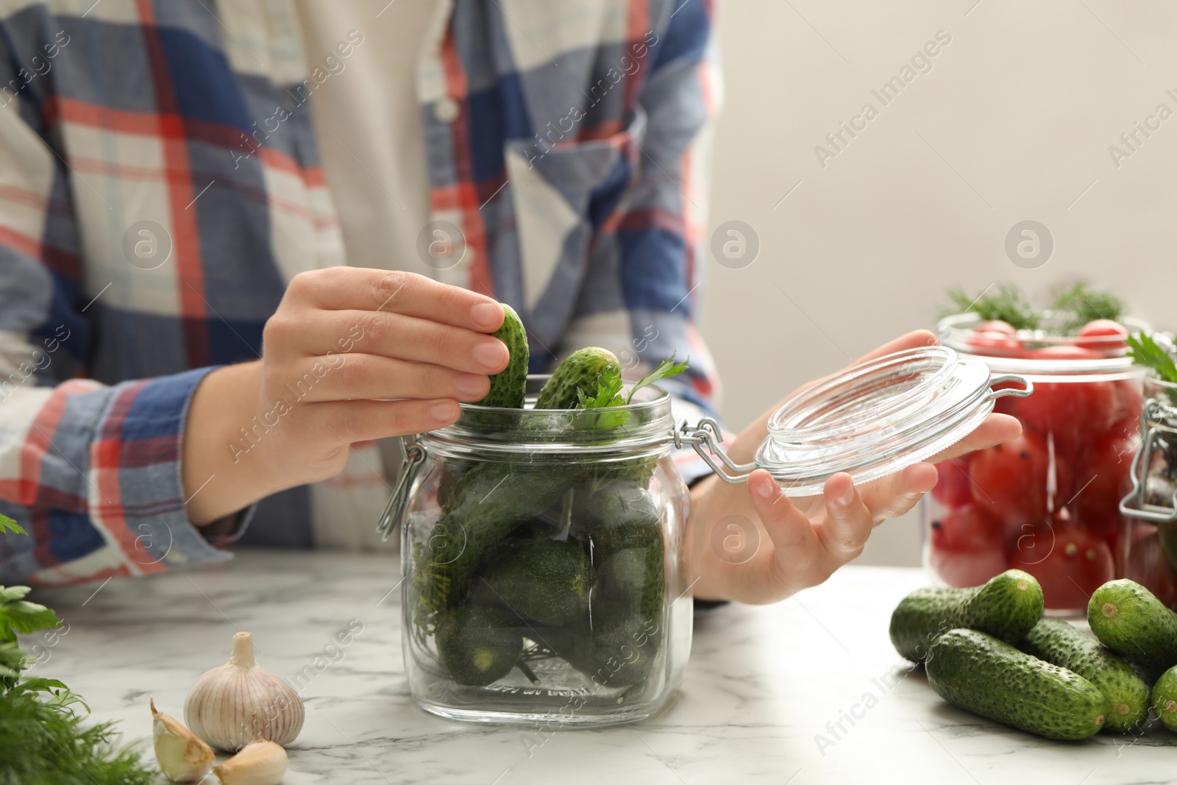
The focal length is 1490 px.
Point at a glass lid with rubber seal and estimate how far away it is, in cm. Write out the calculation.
Pixel: (868, 420)
Endpoints: (712, 466), (1023, 378)
Apparent span = √((1023 − 712)² + (466 − 378)²) = 323 px
Real span ≈ 12.3 cm
Distance = focal length × real span / apparent span = 1490 × 12.3 / 323 = 56.7 cm
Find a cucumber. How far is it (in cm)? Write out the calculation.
Pixel: (1014, 686)
Endpoints: (931, 653), (1103, 722)
Apparent span = √((1103 − 931)² + (722 − 653)²) = 185 px
Real span ≈ 6.8 cm
Distance = focal length × real span / apparent span = 1490 × 6.8 / 185 = 54.8 cm
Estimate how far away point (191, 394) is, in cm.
68.5
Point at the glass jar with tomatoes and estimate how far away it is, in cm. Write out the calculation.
Pixel: (1045, 463)
Endpoints: (1019, 569), (1067, 314)
Apparent span = √((1067 − 1019)² + (569 − 314)²) = 259 px
Real span ≈ 11.4 cm
Distance = focal length × real span / apparent span = 1490 × 11.4 / 259 = 65.6 cm
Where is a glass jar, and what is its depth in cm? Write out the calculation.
Pixel: (615, 530)
Endpoints: (403, 633), (982, 365)
Apparent span = √((982 − 403)² + (633 − 365)²) = 638 px
Real span ≈ 23.4 cm
Distance = focal length × real span / apparent span = 1490 × 23.4 / 638 = 54.6 cm
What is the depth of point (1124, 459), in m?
0.650
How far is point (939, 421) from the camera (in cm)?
54.7
